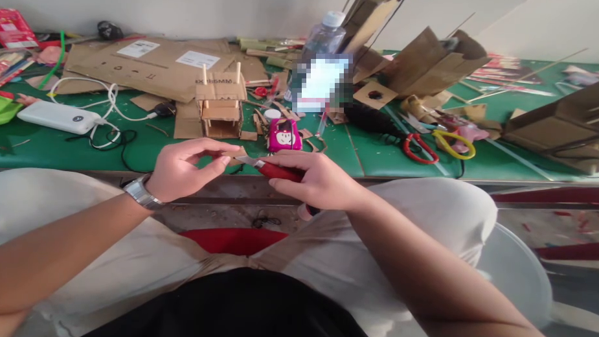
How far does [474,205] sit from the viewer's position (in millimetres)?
414

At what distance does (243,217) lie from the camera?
1.022 m

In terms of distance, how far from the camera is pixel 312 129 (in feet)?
1.602

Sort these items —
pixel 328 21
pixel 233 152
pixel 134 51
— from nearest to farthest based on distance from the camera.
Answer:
pixel 233 152 → pixel 328 21 → pixel 134 51

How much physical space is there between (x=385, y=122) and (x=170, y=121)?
47.5cm

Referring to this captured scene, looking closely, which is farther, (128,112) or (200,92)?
(128,112)

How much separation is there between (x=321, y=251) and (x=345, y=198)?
0.698ft

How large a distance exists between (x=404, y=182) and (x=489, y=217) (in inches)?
4.65

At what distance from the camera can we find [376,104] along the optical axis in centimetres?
59.1

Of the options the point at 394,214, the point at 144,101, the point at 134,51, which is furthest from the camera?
the point at 134,51

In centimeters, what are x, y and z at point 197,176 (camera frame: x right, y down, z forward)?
(-12.5, 1.4, 23.2)

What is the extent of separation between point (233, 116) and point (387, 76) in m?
0.546

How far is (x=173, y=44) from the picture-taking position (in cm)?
48.2

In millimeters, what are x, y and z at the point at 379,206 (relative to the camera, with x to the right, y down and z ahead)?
(87, 57, 284)

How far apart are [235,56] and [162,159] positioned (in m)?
0.524

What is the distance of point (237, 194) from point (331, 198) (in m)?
0.868

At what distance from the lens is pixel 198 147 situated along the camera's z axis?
231 millimetres

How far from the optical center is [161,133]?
0.365m

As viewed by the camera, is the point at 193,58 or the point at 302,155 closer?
the point at 302,155

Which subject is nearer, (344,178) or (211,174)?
(211,174)

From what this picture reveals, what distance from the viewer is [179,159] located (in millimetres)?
223

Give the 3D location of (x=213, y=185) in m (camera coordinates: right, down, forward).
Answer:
(-0.453, 0.124, 1.020)

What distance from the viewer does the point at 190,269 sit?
36.3 centimetres
